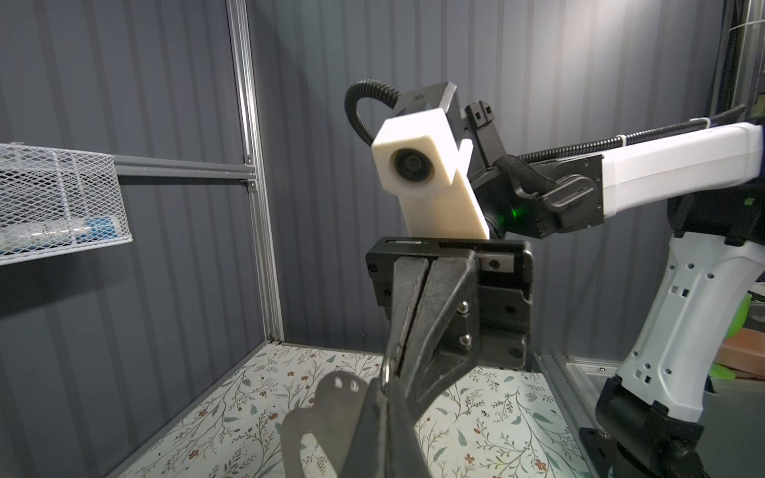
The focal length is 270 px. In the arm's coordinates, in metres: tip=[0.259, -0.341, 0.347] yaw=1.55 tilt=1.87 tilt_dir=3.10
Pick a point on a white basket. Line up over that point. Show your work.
White basket: at (67, 193)
Where the gripper would land: below the image
Offset right in the image ≈ -0.349 m
Offset up in the image ≈ 0.228 m
Image right, in the arm's axes = (cos(yaw), sin(yaw)) = (cos(1.55), sin(1.55)) = (0.021, 1.000)
Image up, in the arm's axes = (-sin(yaw), cos(yaw)) = (-1.000, 0.021)
Move = offset right × image right + offset up × image up = -0.349 × (0.021, 1.000) + 0.228 × (-1.000, 0.021) = (-0.235, -0.344) m
Target = tip + move = (0.259, -0.341) + (-0.235, -0.344) = (0.024, -0.685) m
Length of the move = √((-0.235)² + (-0.344)²) = 0.417 m
Lined up before moving (within 0.02 m)? 0.417 ≥ 0.02, so no
